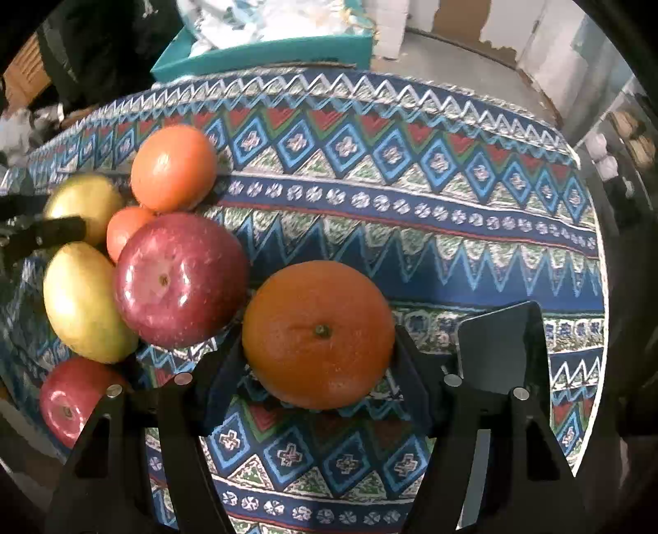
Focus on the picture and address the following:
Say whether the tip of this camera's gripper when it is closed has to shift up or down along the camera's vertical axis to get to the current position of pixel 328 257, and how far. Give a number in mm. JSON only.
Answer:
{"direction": "up", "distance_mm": 42}

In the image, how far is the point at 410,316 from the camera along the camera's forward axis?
0.464 feet

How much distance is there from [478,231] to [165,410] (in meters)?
0.19

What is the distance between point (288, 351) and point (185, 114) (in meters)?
0.22

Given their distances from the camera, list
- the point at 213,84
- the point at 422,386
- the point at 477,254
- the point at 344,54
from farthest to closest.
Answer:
the point at 344,54
the point at 213,84
the point at 477,254
the point at 422,386

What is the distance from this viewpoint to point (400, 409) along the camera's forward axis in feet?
0.41

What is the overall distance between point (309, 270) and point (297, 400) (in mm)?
51

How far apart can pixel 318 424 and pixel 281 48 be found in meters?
0.42

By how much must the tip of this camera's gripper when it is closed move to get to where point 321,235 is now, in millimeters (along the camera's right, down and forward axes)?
(1, -55, 29)

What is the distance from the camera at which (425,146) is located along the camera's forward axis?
0.16 metres

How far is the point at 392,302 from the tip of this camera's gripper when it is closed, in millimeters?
48

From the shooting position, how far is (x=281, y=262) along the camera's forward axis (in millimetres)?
155

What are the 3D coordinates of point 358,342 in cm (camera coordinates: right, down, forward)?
(1.4, 2.7, 8.4)

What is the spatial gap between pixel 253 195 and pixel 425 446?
0.20m

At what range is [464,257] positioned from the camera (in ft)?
0.48

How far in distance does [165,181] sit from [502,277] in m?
0.22

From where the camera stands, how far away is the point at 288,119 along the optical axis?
17.0 cm

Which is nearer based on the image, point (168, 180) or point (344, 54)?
point (168, 180)

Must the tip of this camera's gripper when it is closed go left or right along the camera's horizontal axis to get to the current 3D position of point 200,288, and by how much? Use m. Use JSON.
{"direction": "left", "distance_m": 0.050}

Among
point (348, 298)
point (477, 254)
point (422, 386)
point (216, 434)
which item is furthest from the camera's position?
point (477, 254)

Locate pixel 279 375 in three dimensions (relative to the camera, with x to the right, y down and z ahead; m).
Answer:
(-0.014, 0.039, 0.084)

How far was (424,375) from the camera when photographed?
73mm

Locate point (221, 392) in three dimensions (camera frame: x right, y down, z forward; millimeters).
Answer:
(-32, 43, 73)

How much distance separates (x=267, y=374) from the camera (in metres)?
0.09

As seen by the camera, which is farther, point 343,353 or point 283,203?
point 283,203

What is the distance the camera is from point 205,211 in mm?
166

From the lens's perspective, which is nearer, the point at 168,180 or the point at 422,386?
the point at 422,386
